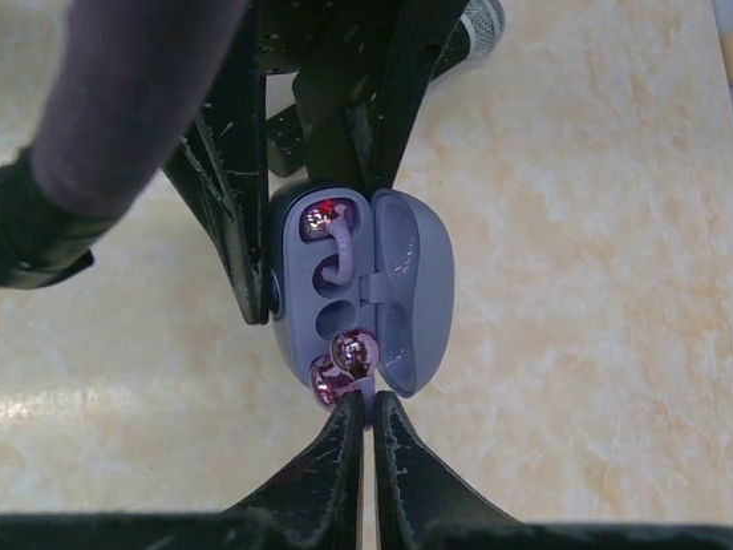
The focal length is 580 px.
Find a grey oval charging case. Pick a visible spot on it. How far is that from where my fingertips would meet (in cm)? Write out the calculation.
Where the fingertips would meet: at (371, 402), depth ~ 14.9 cm
Grey oval charging case: at (392, 302), depth ~ 16.2 cm
Ahead = object depth - fingertip depth = 16.2 - 14.9 = 1.3 cm
Right of the fingertips ~ 0.6 cm
Down from the fingertips ~ -2.6 cm
Distance = sqrt(ahead**2 + right**2 + down**2) = sqrt(1.3**2 + 0.6**2 + (-2.6)**2) = 3.0 cm
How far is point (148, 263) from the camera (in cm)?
37.1
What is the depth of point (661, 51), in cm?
57.7
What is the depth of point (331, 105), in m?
0.171
